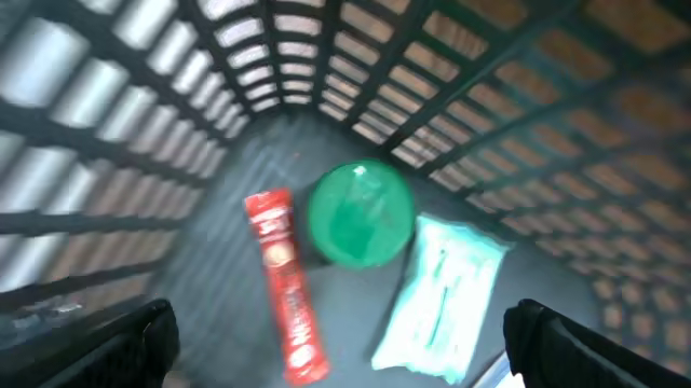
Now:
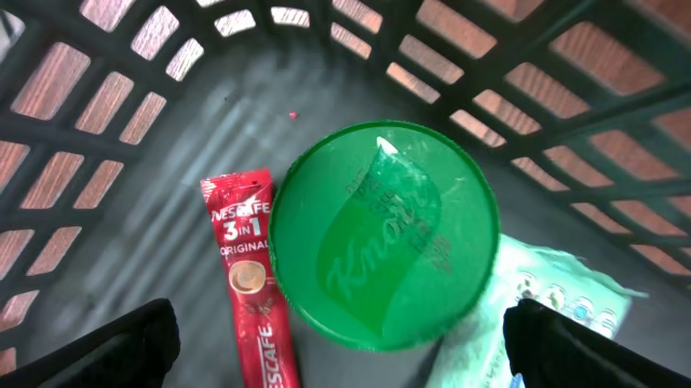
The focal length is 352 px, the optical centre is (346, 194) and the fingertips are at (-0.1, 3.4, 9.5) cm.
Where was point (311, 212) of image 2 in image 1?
[326, 205]
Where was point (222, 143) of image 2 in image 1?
[254, 175]
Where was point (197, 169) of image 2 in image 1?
[240, 192]
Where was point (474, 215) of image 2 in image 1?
[402, 202]
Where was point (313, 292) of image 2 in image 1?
[328, 243]
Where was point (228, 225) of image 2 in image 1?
[262, 225]
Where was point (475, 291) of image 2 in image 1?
[406, 241]
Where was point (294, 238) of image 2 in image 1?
[319, 217]
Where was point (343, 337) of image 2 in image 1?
[344, 262]
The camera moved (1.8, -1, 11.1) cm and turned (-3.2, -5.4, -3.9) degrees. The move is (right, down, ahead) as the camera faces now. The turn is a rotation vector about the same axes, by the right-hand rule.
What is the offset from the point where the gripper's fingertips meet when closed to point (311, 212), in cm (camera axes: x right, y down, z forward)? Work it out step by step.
Match in image 1: (326, 205)
Lens distortion: small
Without the rotation = (326, 205) rotated by (3.2, 5.4, 3.9) degrees = (359, 185)
Parallax in x = 359 - 311 = 48 px
Pixels from centre = 359 - 346 = 13 px
Depth = (focal length * move right - pixels from centre * move ahead) / parallax = (352 * 1.8 - 13 * 11.1) / 48 = (633.6 - 144.3) / 48 = 489.3 / 48 = 10.2 cm
Right of the camera = (x - centre x) * depth / focal length = (311 - 346) * 10.2 / 352 = -1.0 cm
Down from the camera = (y - centre y) * depth / focal length = (212 - 194) * 10.2 / 352 = 0.5 cm
Offset = (right, down, depth) - fingertips = (-1.0, 0.5, 10.2) - (-0.1, 3.4, 9.5) = (-0.9, -2.9, 0.7) cm
Would closing now pinch that exact spot? no
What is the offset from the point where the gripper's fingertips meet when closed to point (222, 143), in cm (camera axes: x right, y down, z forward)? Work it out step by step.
Match in image 1: (254, 175)
Lens distortion: small
Without the rotation = (254, 175) rotated by (3.2, 5.4, 3.9) degrees = (290, 151)
Parallax in x = 290 - 222 = 68 px
Pixels from centre = 290 - 346 = -56 px
Depth = (focal length * move right - pixels from centre * move ahead) / parallax = (352 * 1.8 - (-56) * 11.1) / 68 = (633.6 - (-621.6)) / 68 = 1255.2 / 68 = 18.5 cm
Right of the camera = (x - centre x) * depth / focal length = (222 - 346) * 18.5 / 352 = -6.5 cm
Down from the camera = (y - centre y) * depth / focal length = (143 - 194) * 18.5 / 352 = -2.7 cm
Offset = (right, down, depth) - fingertips = (-6.5, -2.7, 18.5) - (-0.1, 3.4, 9.5) = (-6.4, -6.1, 9.0) cm
Would closing now pinch that exact spot? no
